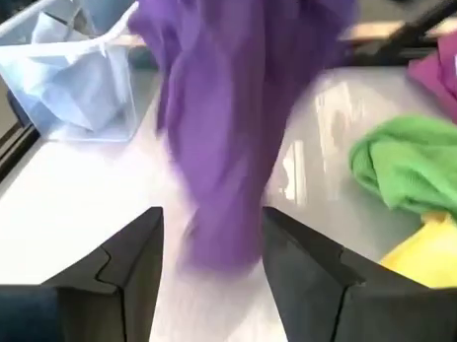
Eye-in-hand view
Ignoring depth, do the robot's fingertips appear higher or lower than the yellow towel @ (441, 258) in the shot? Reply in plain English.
The robot's fingertips are higher in the shot.

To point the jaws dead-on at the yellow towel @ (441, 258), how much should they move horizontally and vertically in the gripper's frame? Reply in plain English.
To line the gripper up with the yellow towel @ (441, 258), it should move 7.3 in right and 3.7 in down.

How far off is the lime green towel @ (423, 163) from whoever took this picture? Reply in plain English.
As far as I can tell, the lime green towel @ (423, 163) is 10.7 in from the camera.

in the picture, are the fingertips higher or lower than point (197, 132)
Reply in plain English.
The fingertips are lower in the picture.

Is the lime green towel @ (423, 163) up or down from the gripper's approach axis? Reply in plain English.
To aim directly at the lime green towel @ (423, 163), the end effector must shift, in its own frame, down.

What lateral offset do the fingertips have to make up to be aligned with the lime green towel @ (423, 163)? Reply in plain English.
In the left-right direction, the lime green towel @ (423, 163) is displaced from the claw by 7.6 in right.

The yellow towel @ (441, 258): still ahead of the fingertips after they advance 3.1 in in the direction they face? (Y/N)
Y

